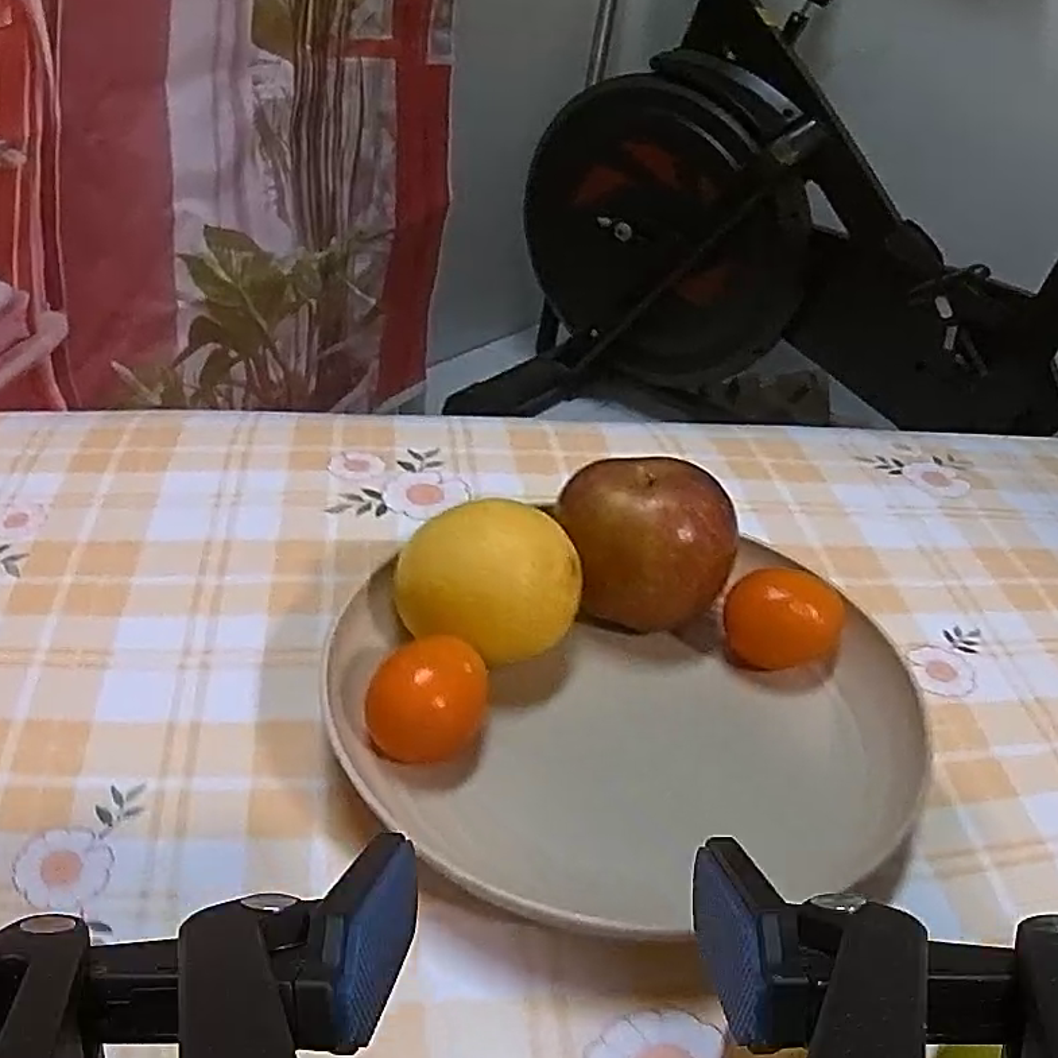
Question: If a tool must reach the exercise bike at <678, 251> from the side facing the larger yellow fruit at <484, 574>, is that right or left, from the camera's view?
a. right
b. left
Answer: b

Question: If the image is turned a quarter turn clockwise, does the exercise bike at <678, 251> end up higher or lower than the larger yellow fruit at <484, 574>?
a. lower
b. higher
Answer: a

